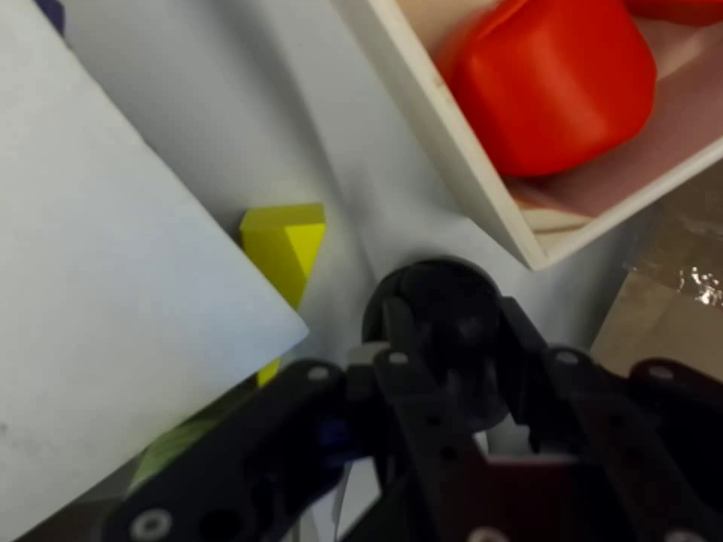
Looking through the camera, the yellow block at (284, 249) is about 163 mm away.
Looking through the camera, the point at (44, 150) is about 125 mm away.
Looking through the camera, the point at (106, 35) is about 159 mm away.
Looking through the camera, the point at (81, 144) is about 126 mm away.
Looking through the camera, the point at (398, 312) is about 154 mm away.
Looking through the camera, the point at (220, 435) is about 99 mm away.
